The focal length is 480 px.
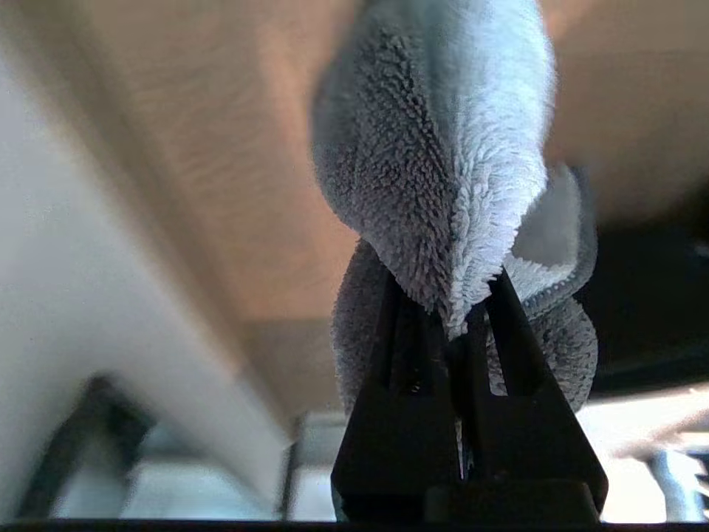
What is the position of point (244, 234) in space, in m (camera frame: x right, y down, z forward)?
(-0.123, -0.036, 0.562)

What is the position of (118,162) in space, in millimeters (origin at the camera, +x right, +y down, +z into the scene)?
(-207, -92, 446)

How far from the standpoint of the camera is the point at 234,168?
0.483 meters

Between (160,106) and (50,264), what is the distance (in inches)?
6.16

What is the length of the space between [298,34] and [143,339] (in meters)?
0.331

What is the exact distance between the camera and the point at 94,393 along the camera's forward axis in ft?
1.411

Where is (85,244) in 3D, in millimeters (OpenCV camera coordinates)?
(-225, -18, 425)

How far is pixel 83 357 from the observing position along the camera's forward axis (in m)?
0.418

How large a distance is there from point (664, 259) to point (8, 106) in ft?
1.693

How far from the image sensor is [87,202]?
0.427 metres

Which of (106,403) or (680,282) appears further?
(106,403)

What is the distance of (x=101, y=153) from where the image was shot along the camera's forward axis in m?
0.429

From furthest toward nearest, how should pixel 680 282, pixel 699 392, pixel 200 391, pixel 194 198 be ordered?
pixel 200 391 > pixel 194 198 > pixel 680 282 > pixel 699 392

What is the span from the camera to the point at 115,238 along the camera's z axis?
1.521 feet

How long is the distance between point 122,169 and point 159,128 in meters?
0.050

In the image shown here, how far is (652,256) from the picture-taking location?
40.3cm

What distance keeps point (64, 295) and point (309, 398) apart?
585 mm

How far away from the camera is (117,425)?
456 mm

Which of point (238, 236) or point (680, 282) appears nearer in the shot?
point (680, 282)

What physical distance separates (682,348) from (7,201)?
1.562ft

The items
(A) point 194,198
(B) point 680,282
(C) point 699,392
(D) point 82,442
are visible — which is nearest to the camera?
(C) point 699,392

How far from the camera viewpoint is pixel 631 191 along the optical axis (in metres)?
0.458

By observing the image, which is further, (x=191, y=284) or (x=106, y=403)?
(x=191, y=284)
